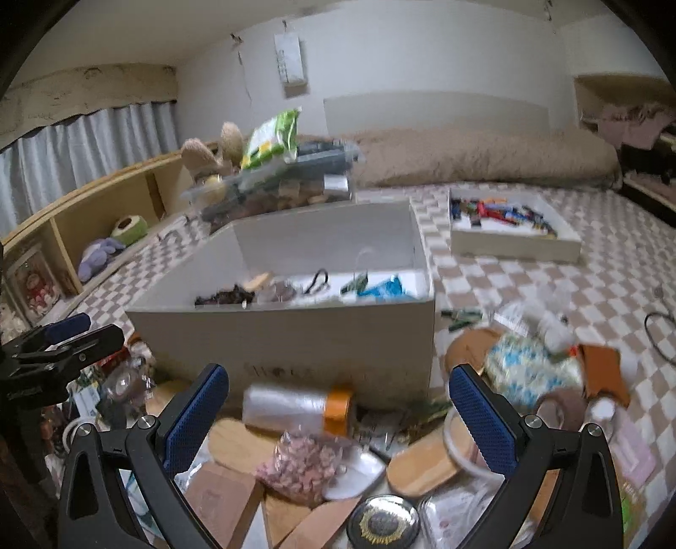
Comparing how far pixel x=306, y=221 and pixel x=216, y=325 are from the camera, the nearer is pixel x=216, y=325.
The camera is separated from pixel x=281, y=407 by 176 millimetres.
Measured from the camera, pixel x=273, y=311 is 165 millimetres away.
